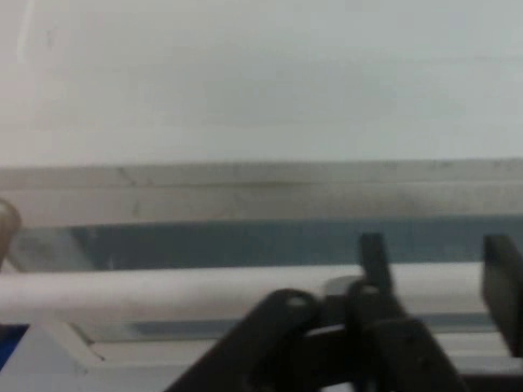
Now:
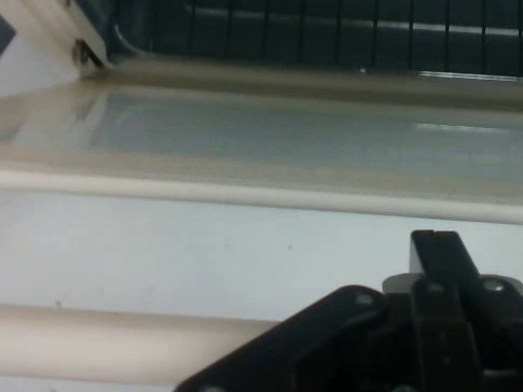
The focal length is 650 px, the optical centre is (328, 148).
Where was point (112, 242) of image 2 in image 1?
out of view
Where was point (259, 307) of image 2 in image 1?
out of view
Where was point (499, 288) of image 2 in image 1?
on the gripper
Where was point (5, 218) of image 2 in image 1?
out of view
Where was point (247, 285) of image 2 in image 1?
out of view
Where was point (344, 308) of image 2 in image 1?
on the gripper
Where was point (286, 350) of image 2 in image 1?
on the gripper
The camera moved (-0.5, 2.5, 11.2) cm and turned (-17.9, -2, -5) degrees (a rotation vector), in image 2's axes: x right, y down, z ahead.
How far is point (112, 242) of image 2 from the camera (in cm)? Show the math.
Same point in image 1: out of view, so can't triangulate
Estimated depth ≈ 41.2 cm
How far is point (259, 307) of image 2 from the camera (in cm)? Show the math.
Same point in image 1: out of view, so can't triangulate
Estimated depth ≈ 40.3 cm
